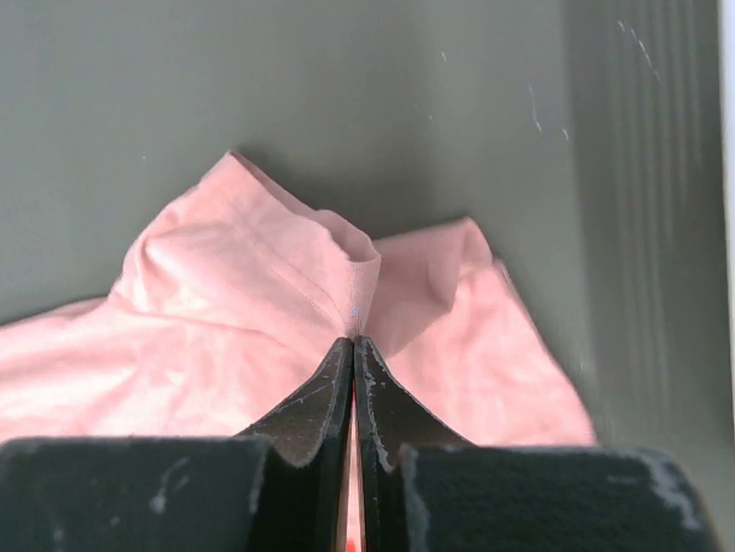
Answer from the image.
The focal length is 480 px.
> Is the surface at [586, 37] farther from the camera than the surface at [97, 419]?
No.
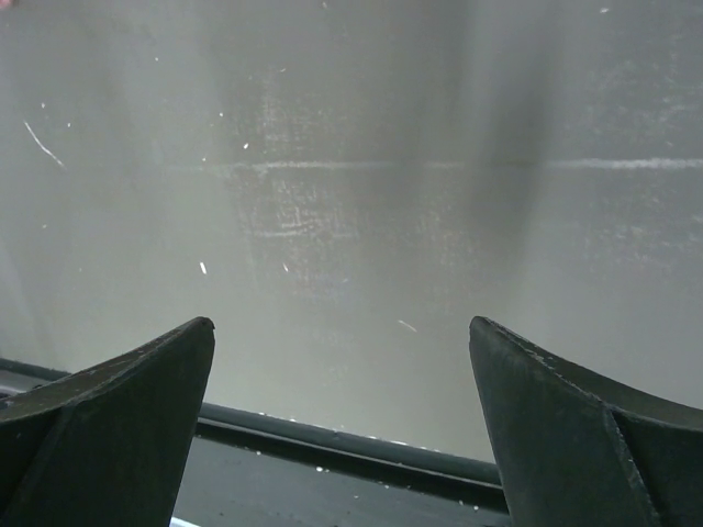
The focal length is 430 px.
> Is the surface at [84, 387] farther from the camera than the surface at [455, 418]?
No.
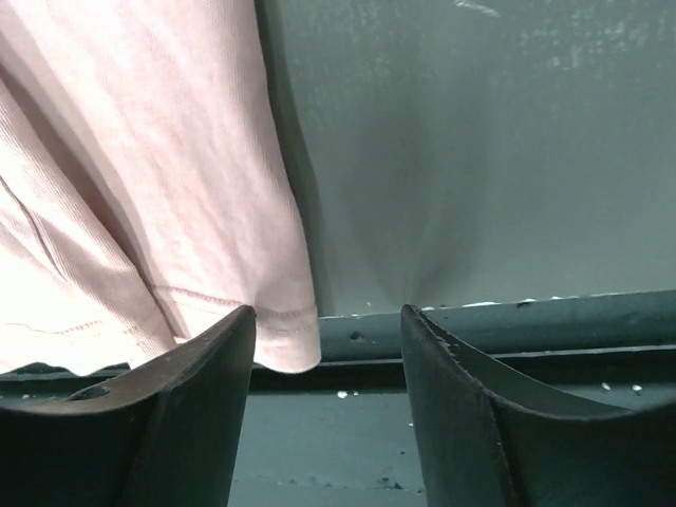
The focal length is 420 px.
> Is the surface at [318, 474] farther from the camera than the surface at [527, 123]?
Yes.
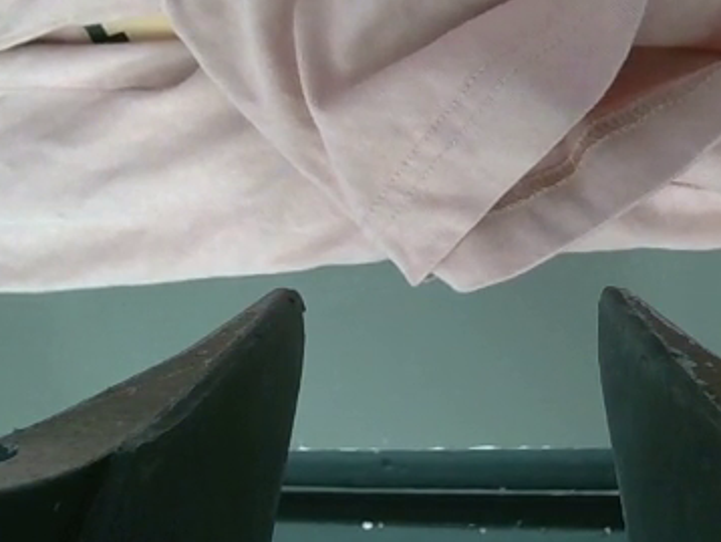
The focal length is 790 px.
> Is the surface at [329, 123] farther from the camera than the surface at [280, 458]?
Yes.
